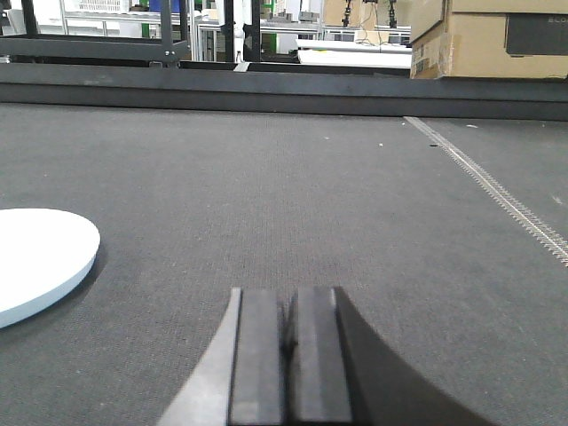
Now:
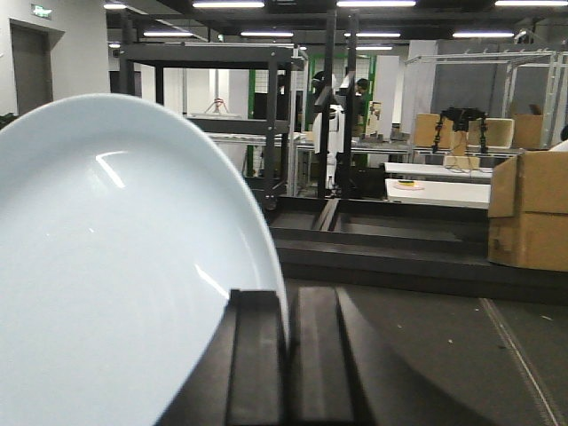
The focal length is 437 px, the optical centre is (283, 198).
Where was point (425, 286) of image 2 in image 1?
[349, 109]
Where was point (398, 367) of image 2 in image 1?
on the gripper
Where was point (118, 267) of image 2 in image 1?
out of view
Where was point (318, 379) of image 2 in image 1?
on the gripper
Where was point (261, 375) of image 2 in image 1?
on the gripper
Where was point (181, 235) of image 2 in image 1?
out of view
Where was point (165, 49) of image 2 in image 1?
out of view
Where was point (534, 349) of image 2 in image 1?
[464, 145]
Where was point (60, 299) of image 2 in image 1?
out of view
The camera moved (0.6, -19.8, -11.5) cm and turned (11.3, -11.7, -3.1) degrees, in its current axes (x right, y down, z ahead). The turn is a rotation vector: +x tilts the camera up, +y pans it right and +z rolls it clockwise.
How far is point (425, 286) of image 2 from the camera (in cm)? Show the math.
Match in image 1: (349, 109)
Lens distortion: small
Corrected for the turn = (349, 109) rotated by (-11.3, 11.7, 3.1) degrees = (445, 201)
Disparity in y = 201 - 286 = -85 px
Pixels from centre = 201 - 198 = 3 px
Depth = (focal length * move down - pixels from centre * move ahead) / disparity = (437 * (-19.8) - 3 * (-11.5)) / (-85) = (-8652.6 - (-34.5)) / (-85) = -8618.1 / (-85) = 101.4 cm
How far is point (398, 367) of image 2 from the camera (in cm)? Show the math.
Match in image 1: it moves with the camera, so can't triangulate
Depth by eye ≈ 7.7 cm
